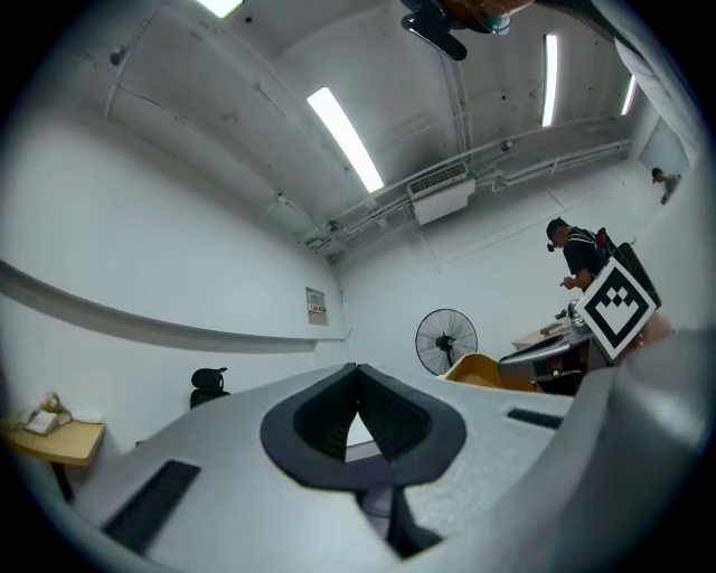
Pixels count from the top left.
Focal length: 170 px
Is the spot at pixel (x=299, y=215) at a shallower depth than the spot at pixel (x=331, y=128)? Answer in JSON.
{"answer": false}
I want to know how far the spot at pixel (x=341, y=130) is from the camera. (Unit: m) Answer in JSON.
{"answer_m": 1.17}
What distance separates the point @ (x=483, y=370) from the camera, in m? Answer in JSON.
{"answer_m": 0.21}
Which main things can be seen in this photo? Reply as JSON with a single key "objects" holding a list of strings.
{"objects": ["gripper", "ceiling lights", "fan", "telephone", "wooden table", "person in a cap", "black and white square marker", "air conditioning unit", "white walls"]}
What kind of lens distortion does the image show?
Strong fisheye distortion with dark corners
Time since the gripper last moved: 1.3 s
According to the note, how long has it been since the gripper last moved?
It has been 1.3 s since the gripper last moved.
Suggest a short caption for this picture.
Fisheye gripper view of a white-walled room
